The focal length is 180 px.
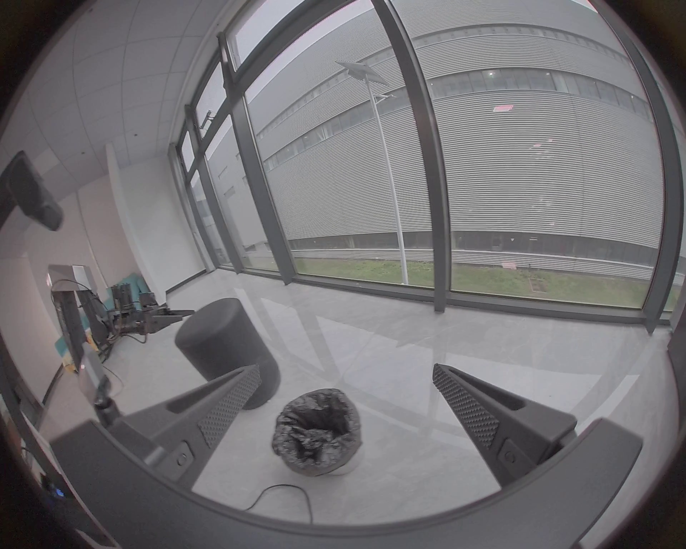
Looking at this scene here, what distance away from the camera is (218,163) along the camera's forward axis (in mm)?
1857

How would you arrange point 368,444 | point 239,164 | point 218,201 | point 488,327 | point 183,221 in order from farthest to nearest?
point 183,221 → point 218,201 → point 239,164 → point 488,327 → point 368,444

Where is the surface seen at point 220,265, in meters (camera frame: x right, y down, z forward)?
(-2.480, -0.198, 3.373)

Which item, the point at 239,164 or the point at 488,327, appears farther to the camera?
the point at 239,164

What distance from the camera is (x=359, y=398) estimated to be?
0.680 metres

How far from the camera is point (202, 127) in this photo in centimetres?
164.8

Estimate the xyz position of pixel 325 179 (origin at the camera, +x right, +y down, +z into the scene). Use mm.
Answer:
(-113, -649, 1174)

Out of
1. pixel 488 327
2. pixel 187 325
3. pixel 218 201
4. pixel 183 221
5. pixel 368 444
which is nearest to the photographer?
pixel 368 444

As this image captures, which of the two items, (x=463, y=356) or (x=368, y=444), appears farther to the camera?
(x=463, y=356)

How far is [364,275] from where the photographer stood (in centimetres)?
140.1

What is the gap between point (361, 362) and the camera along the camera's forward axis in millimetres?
849

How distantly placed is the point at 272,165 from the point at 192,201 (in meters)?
2.747

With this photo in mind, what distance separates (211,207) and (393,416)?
3121 millimetres

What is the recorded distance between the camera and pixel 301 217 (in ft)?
4.887

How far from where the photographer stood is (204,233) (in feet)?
10.180

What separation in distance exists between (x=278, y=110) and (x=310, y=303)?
1.542 metres

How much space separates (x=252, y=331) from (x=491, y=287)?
4.027 ft

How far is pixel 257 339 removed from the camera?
0.723 meters

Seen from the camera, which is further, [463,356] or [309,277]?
[309,277]

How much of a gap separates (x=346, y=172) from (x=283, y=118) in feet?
2.302

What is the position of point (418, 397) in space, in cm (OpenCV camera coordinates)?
(29.9, 47.5, 61.2)

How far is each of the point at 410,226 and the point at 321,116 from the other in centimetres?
89.6

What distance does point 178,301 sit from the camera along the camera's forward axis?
232.0cm
